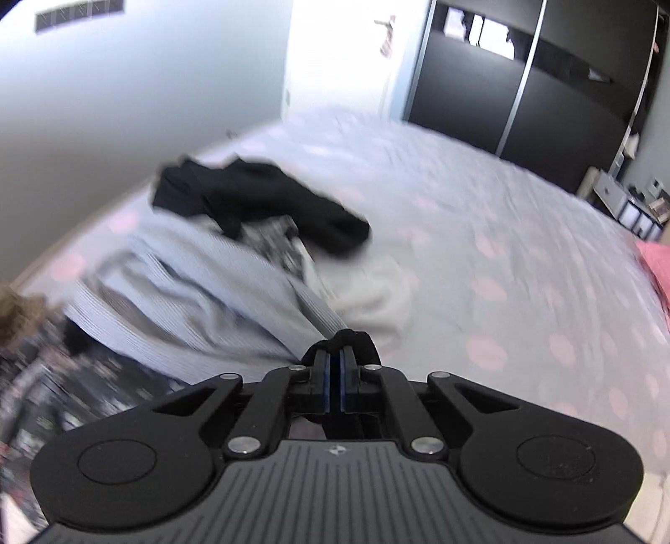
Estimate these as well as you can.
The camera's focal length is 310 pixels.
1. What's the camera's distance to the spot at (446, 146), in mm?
approx. 1079 mm
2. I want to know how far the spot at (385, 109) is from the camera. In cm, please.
approx. 195.6 cm
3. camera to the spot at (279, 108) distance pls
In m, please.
approx. 2.096 m
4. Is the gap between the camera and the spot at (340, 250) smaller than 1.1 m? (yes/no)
yes
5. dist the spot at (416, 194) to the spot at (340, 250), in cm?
approx. 34.2 cm
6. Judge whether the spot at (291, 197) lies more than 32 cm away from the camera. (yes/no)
yes
